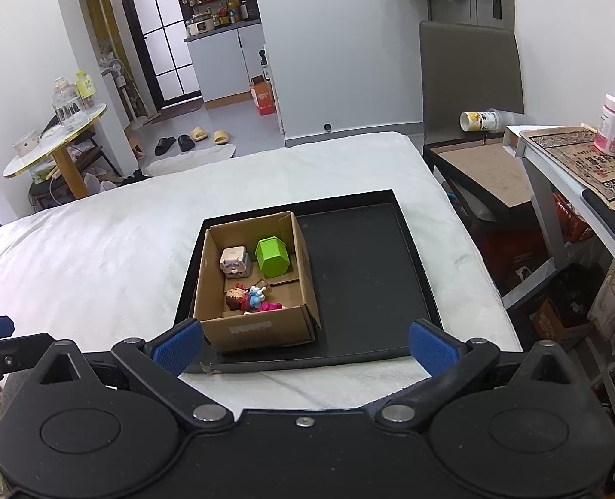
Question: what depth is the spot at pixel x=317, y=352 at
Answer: 44.3 centimetres or so.

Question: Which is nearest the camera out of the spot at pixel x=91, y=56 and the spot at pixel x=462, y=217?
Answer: The spot at pixel x=462, y=217 is closest.

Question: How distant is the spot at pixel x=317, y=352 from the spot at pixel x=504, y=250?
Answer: I'd say 59.2 centimetres.

